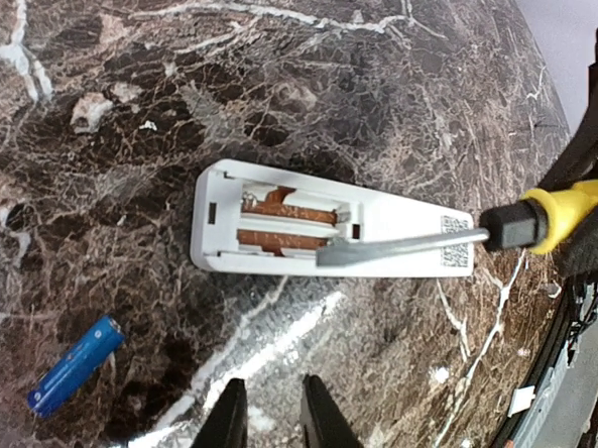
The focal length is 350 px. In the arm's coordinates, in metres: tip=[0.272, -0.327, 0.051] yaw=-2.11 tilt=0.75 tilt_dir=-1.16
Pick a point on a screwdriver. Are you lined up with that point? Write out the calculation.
Screwdriver: pixel (539, 221)
Going straight down, the gripper lands at: (233, 364)
Gap right in the image ~ 0.070 m
Gap up in the image ~ 0.047 m
Image right, in the arm's axes = (cos(yaw), sin(yaw)) = (cos(-2.11), sin(-2.11)) = (-0.513, -0.858)
Image up, in the arm's axes = (-sin(yaw), cos(yaw)) = (0.858, -0.513)
Move = gap right * image right + gap up * image up = 0.070 * (-0.513, -0.858) + 0.047 * (0.858, -0.513) = (0.004, -0.084) m
Goal = tip + move = (0.272, -0.327) + (0.004, -0.084) = (0.276, -0.411) m
Length of the move = sqrt(0.004**2 + (-0.084)**2) = 0.084 m
Lined up (within 0.02 m)? 0.084 >= 0.02, so no
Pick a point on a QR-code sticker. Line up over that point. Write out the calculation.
QR-code sticker: pixel (453, 255)
Going straight down, the gripper lands at: (233, 364)
Gap right in the image ~ 0.109 m
Gap up in the image ~ 0.038 m
Image right, in the arm's axes = (cos(yaw), sin(yaw)) = (cos(-2.11), sin(-2.11)) = (-0.513, -0.858)
Image up, in the arm's axes = (-sin(yaw), cos(yaw)) = (0.858, -0.513)
Move = gap right * image right + gap up * image up = 0.109 * (-0.513, -0.858) + 0.038 * (0.858, -0.513) = (-0.023, -0.113) m
Goal = tip + move = (0.272, -0.327) + (-0.023, -0.113) = (0.249, -0.440) m
Length of the move = sqrt((-0.023)**2 + (-0.113)**2) = 0.115 m
Lined up to begin with (within 0.02 m)? 0.115 >= 0.02, so no
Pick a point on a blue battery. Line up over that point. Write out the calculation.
Blue battery: pixel (104, 337)
Going straight down, the gripper lands at: (233, 364)
Gap right in the image ~ -0.047 m
Gap up in the image ~ 0.014 m
Image right, in the arm's axes = (cos(yaw), sin(yaw)) = (cos(-2.11), sin(-2.11)) = (-0.513, -0.858)
Image up, in the arm's axes = (-sin(yaw), cos(yaw)) = (0.858, -0.513)
Move = gap right * image right + gap up * image up = -0.047 * (-0.513, -0.858) + 0.014 * (0.858, -0.513) = (0.036, 0.033) m
Goal = tip + move = (0.272, -0.327) + (0.036, 0.033) = (0.308, -0.294) m
Length of the move = sqrt(0.036**2 + 0.033**2) = 0.049 m
Lined up to begin with (within 0.02 m)? 0.049 >= 0.02, so no
